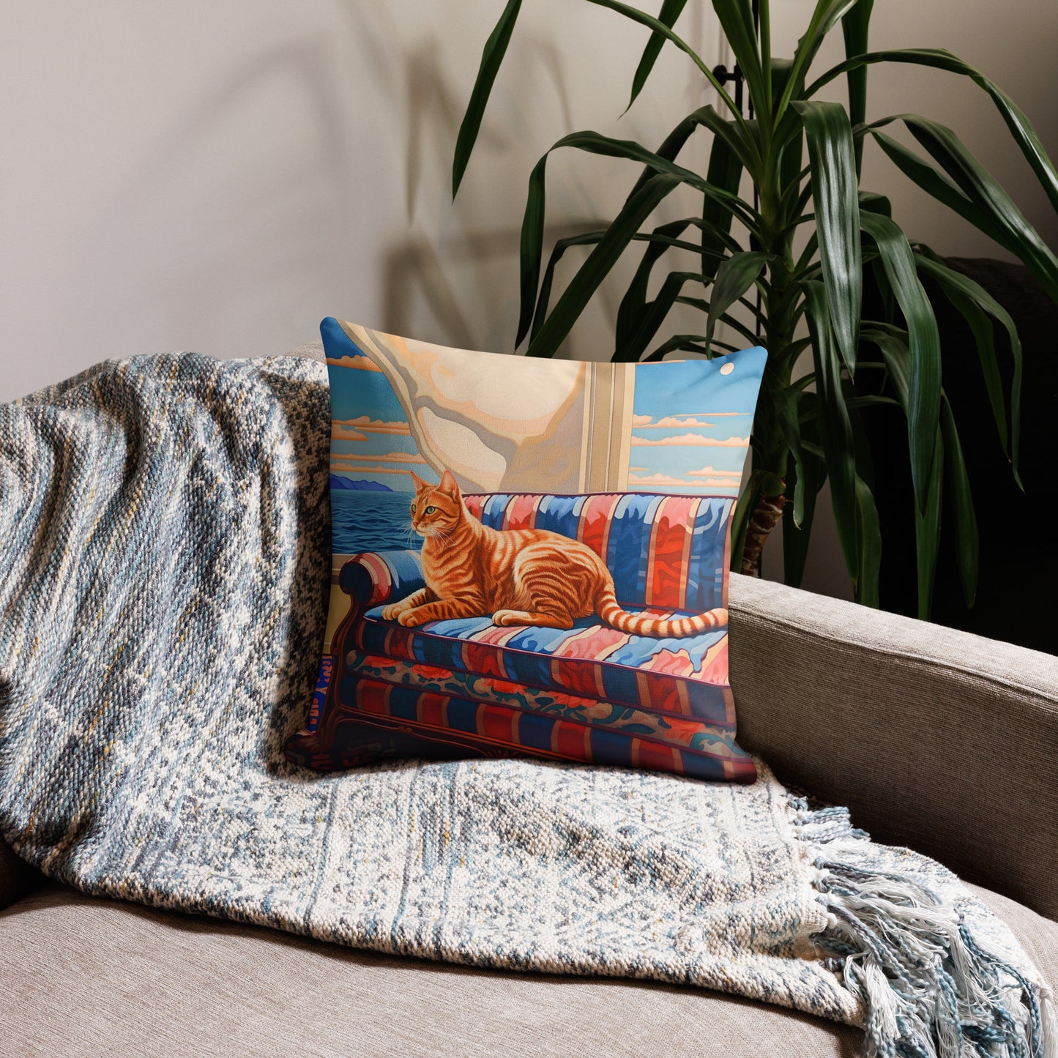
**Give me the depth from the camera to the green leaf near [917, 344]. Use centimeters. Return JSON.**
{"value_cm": 158.9}

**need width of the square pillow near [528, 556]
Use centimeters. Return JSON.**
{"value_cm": 51.1}

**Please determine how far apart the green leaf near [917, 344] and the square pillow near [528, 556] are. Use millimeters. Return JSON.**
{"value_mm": 505}

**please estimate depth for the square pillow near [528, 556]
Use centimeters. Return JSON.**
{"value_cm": 148.4}

